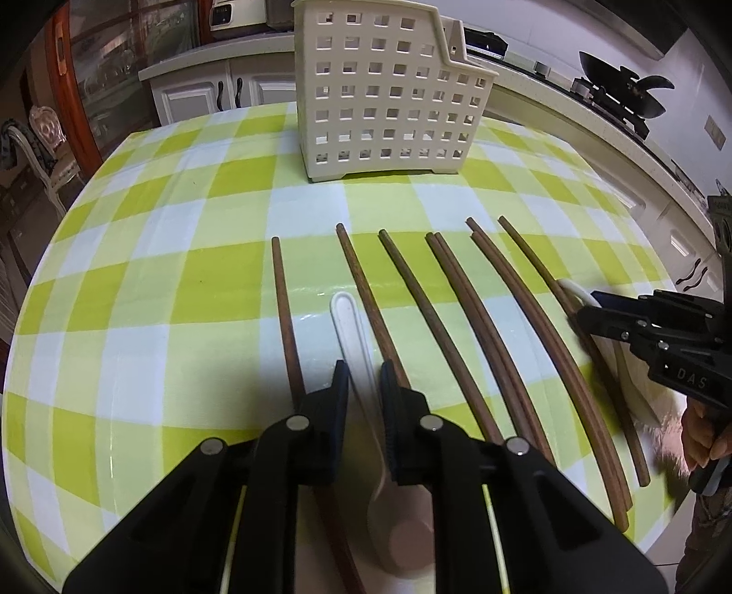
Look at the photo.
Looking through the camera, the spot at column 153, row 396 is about 0.11 m away.
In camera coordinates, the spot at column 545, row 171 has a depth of 0.28 m.
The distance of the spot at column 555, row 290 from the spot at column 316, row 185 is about 0.20 m.
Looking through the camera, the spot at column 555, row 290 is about 0.17 m away.
